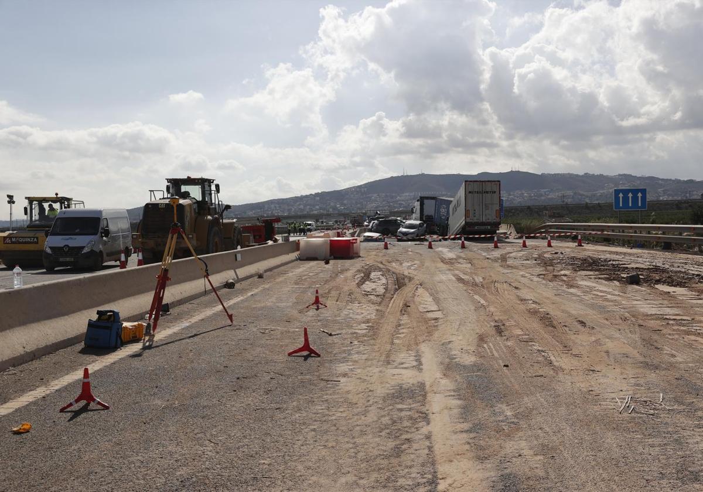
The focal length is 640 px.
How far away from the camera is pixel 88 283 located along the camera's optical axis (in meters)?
9.74

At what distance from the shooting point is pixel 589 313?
1138 cm

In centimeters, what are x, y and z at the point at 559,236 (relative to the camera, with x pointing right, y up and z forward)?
(1333, 58, 4084)

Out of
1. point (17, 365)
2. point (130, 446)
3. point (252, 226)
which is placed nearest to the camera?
point (130, 446)

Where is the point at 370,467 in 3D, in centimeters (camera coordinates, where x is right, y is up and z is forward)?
(14, -158, 454)

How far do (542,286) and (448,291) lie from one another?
2.60 meters

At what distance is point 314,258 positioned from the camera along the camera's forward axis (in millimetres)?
27250

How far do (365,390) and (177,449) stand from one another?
7.23ft

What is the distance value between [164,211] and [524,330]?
14.5m

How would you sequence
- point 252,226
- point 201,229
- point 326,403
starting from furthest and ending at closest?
point 252,226
point 201,229
point 326,403

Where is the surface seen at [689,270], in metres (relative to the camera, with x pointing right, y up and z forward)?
(9.63, -0.69, 18.12)

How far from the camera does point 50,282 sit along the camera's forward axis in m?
9.02

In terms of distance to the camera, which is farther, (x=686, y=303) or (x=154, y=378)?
(x=686, y=303)

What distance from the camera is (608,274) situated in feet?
59.5

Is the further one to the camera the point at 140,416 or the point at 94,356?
the point at 94,356

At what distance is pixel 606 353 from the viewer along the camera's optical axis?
810cm

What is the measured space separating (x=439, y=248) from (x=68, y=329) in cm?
2600

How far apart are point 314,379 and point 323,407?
3.59 feet

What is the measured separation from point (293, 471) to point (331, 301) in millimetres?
9160

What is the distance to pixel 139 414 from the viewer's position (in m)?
5.72

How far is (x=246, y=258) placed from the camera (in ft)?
65.1

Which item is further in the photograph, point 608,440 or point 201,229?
point 201,229

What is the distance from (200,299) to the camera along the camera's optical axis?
46.0 ft
